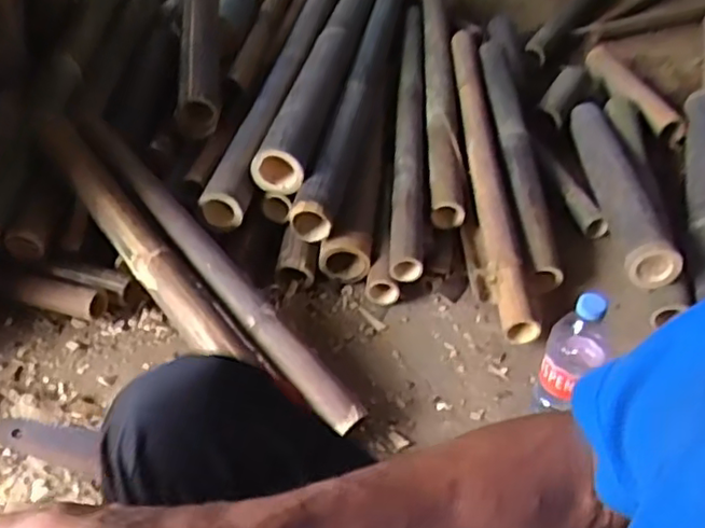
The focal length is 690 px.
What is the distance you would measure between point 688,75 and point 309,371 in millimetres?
1040

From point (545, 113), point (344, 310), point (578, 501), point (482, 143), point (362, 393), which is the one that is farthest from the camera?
point (545, 113)

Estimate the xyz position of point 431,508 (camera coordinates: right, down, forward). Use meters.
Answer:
(0.043, 0.133, 0.377)

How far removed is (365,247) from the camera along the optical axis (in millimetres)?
1000

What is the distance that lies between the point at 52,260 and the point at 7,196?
0.359 ft

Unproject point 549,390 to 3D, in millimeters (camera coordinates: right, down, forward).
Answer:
(227, 146, 798)

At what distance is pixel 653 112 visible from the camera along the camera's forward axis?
4.103 feet

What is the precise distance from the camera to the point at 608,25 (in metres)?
1.476

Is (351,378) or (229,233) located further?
(229,233)

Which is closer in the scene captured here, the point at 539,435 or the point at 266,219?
the point at 539,435

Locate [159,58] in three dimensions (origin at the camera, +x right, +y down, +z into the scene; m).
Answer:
(-0.416, -0.441, 1.486)

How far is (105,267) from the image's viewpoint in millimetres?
999

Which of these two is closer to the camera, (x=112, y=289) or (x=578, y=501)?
(x=578, y=501)

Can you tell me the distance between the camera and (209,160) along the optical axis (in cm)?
108.5

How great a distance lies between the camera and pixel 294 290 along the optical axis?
3.389 ft

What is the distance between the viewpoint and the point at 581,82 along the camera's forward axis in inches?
49.77

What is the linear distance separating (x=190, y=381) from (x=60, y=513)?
0.111m

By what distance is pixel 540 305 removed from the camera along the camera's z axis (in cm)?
102.3

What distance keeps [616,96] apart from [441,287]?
21.63 inches

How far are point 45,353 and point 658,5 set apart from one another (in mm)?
1415

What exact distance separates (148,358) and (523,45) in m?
0.956

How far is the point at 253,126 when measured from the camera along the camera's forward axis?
1.082 m

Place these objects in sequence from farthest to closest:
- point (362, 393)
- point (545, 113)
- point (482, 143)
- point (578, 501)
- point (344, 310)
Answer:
point (545, 113)
point (482, 143)
point (344, 310)
point (362, 393)
point (578, 501)
